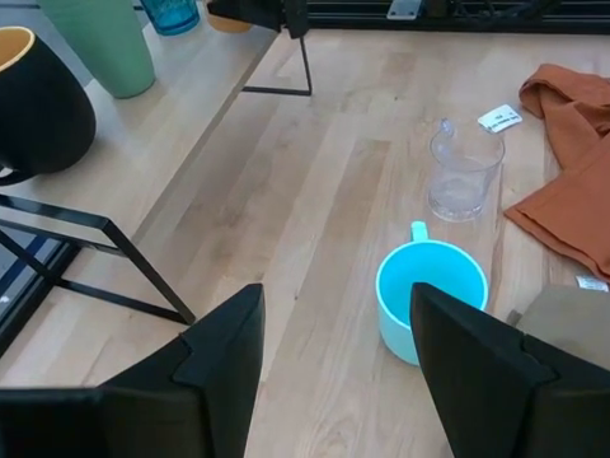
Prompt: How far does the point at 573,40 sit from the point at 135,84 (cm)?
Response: 64.6 centimetres

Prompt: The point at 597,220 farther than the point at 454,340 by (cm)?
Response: 34.3 centimetres

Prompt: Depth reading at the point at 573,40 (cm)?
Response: 63.8 centimetres

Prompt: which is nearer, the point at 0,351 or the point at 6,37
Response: the point at 6,37

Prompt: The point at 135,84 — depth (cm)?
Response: 44.1 centimetres

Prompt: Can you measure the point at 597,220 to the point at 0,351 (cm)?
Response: 66.1 centimetres

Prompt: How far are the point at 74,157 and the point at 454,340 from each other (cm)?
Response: 40.2 centimetres

